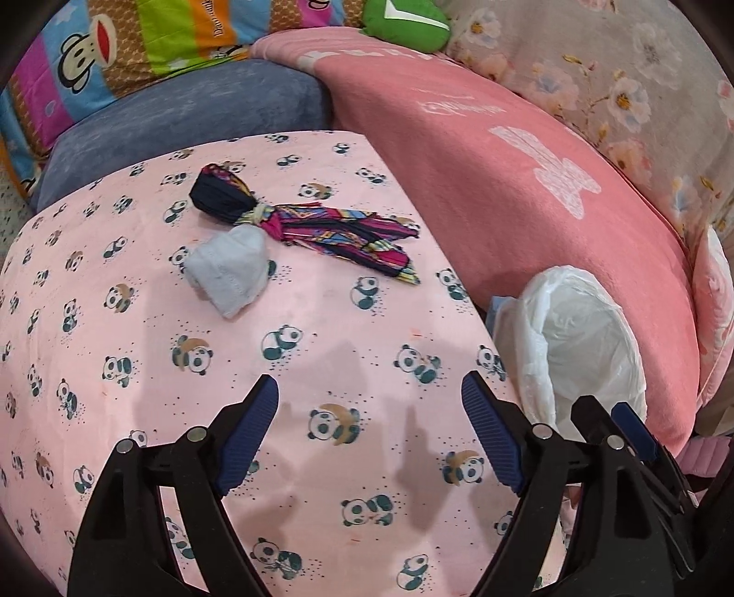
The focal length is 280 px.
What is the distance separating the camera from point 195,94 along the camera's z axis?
43.2 centimetres

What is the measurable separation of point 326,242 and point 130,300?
18.7 centimetres

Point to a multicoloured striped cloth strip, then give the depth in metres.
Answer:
[320,227], 0.231 metres

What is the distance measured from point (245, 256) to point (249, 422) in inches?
5.33

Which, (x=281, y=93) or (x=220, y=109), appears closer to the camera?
(x=220, y=109)

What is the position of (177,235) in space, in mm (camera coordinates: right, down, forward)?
(-186, -61, 226)

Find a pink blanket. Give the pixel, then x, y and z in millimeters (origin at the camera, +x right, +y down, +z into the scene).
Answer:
[527, 193], at (223, -147, 331)

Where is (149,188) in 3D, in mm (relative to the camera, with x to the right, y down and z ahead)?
(-267, -134, 248)

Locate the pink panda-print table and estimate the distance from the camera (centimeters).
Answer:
[320,348], 20.3 centimeters

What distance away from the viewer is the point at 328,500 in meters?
0.150

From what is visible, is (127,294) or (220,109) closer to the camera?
(127,294)

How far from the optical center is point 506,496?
0.164 m

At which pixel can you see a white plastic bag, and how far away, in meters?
(583, 348), 0.340 meters

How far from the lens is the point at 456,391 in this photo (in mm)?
204

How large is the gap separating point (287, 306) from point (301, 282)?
25 mm

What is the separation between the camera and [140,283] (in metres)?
0.194

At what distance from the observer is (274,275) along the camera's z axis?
0.226 metres

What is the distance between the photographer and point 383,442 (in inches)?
6.96

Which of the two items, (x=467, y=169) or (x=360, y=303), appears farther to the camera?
(x=467, y=169)

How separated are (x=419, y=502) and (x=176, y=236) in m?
0.308

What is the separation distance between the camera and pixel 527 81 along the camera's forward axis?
2.143 ft

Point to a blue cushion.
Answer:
(183, 120)

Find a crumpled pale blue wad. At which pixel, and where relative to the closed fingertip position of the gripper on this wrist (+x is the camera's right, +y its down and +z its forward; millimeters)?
(229, 271), offset (-98, -54, 53)
